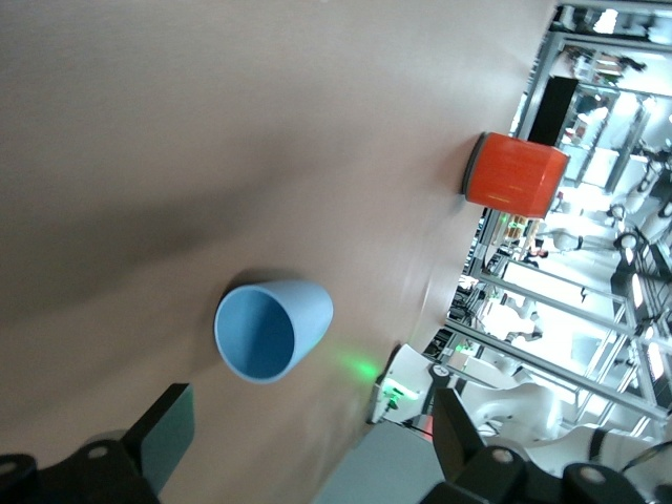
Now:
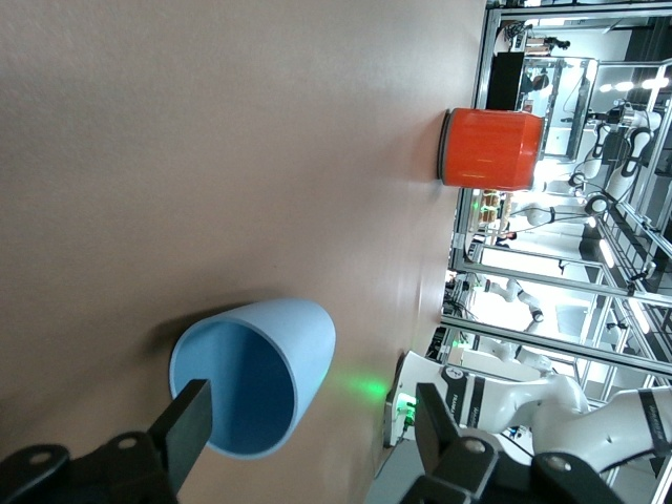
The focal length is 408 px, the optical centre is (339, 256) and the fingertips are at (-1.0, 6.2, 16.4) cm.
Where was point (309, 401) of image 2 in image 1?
[303, 356]
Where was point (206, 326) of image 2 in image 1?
[242, 291]
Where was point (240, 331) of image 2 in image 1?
[264, 297]
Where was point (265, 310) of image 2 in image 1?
[283, 285]
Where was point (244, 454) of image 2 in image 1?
[250, 376]
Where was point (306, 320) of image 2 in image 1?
[311, 298]
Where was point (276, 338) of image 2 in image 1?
[287, 306]
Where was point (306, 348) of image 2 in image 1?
[307, 317]
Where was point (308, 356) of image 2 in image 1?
[307, 324]
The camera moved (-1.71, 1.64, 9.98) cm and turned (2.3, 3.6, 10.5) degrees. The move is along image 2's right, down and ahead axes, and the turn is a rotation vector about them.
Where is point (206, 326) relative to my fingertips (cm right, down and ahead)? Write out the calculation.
In image 1: (242, 291)
Lens distortion: small, but the shift is too small to rely on once the turn is undone
Depth: about 23.1 cm
Right of the camera = (x - centre x) * depth / focal length = (206 - 339) * 23.1 / 408 = -7.5 cm
Down from the camera = (y - centre y) * depth / focal length = (326 - 256) * 23.1 / 408 = 4.0 cm
From the fingertips = (right, down, depth) - fingertips = (-7.5, 4.0, 23.1) - (-1.0, 6.2, 16.4) = (-6.5, -2.2, 6.7) cm
Would closing now pinch that exact spot? no
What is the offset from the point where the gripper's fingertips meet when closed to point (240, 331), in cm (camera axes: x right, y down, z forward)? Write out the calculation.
In image 1: (264, 297)
Lens distortion: small
Corrected for the turn = (264, 297) rotated by (-2.3, -3.6, -10.5) degrees = (247, 330)
Disparity in x = 247 - 240 = 7 px, too small to triangulate
Depth: about 27.8 cm
Right of the camera = (x - centre x) * depth / focal length = (240 - 339) * 27.8 / 408 = -6.7 cm
Down from the camera = (y - centre y) * depth / focal length = (331 - 256) * 27.8 / 408 = 5.1 cm
From the fingertips = (right, down, depth) - fingertips = (-6.7, 5.1, 27.8) - (-1.0, 6.2, 16.4) = (-5.7, -1.1, 11.4) cm
Would closing now pinch that exact spot? no
